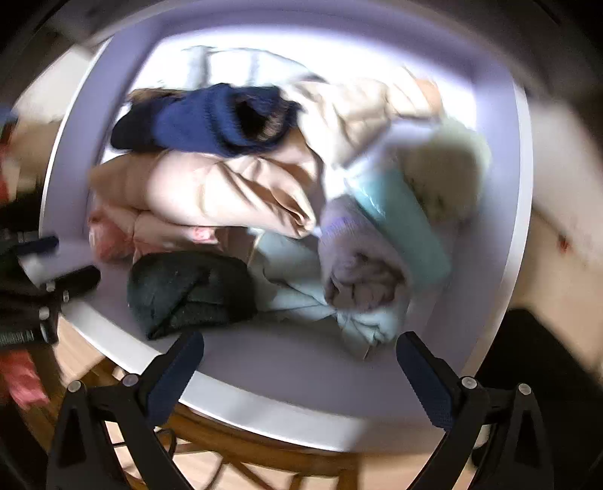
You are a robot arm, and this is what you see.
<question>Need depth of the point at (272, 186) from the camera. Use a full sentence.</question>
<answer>The distance from the camera to the point at (272, 186) comes out to 0.149 m.</answer>
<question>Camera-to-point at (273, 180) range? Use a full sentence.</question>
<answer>The point at (273, 180) is at a depth of 0.149 m.</answer>
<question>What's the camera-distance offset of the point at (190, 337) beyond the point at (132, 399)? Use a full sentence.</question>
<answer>The depth gap between the point at (132, 399) and the farther point at (190, 337) is 0.045 m.</answer>
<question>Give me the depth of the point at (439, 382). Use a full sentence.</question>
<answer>From the look of it, the point at (439, 382) is 0.067 m from the camera.</answer>
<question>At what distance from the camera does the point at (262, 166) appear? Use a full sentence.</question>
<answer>In this image, the depth of the point at (262, 166) is roughly 0.148 m.</answer>
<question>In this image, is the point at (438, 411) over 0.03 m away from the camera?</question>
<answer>yes</answer>
